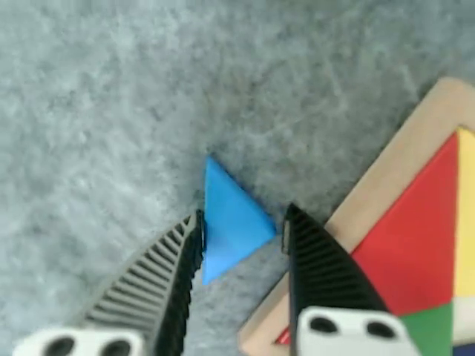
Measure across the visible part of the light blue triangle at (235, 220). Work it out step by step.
True span ≈ 2.3 cm
Edges: (204, 220), (273, 221)
Span in the image = √((273 - 204)² + (221 - 220)²) = 69 px
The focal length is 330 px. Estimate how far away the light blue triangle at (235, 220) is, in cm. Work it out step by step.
Distance from the camera = focal length · true span / span in the image = 330 · 2.3 / 69 = 11.0 cm
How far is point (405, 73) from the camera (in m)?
0.104
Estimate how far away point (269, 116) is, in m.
0.107
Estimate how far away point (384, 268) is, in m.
0.120
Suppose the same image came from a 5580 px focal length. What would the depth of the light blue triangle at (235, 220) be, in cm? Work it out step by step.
Distance from the camera = focal length · true span / span in the image = 5580 · 2.3 / 69 = 186.0 cm
